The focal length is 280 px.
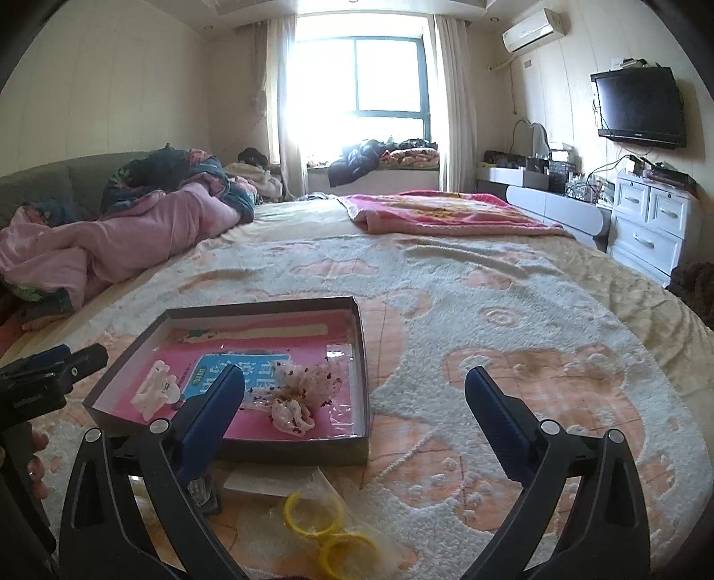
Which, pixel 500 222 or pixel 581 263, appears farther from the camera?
pixel 500 222

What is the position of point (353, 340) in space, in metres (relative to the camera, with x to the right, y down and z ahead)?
(0.000, 0.058, 0.336)

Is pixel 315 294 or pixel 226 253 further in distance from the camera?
pixel 226 253

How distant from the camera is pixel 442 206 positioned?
1108 mm

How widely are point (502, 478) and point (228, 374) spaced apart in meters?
0.200

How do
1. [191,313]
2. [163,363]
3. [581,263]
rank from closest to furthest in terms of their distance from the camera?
[163,363]
[191,313]
[581,263]

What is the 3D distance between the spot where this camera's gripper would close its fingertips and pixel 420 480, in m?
0.116

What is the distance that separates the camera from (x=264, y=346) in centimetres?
33.4

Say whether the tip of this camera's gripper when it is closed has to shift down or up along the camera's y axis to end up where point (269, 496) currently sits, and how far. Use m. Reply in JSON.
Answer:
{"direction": "down", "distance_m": 0.098}

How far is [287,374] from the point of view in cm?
24.4

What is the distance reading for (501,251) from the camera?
60.9 cm

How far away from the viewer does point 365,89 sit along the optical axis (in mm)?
2717

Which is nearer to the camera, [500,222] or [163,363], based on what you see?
[163,363]

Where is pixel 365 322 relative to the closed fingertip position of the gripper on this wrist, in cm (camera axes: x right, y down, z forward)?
(1.5, 0.4, 25.1)

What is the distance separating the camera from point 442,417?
8.61 inches

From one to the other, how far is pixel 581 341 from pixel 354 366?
31.0 cm

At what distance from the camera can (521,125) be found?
2.078 metres

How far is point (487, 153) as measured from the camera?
2.439 meters

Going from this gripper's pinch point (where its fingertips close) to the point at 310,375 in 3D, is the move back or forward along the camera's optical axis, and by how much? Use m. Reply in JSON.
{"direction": "forward", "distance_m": 0.099}

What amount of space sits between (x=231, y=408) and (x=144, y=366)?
1.016ft

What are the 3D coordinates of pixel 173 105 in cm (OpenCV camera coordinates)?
(-163.7, -170.5, 162.8)

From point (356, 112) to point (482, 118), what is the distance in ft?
4.918

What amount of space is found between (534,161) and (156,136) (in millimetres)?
3256

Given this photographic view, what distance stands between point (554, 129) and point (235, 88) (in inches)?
125.62

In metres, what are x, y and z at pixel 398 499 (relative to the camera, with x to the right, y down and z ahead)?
(0.031, 0.144, 0.149)

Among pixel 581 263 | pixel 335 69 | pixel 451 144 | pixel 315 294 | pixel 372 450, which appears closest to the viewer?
pixel 372 450

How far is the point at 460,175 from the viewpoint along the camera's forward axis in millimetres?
2508
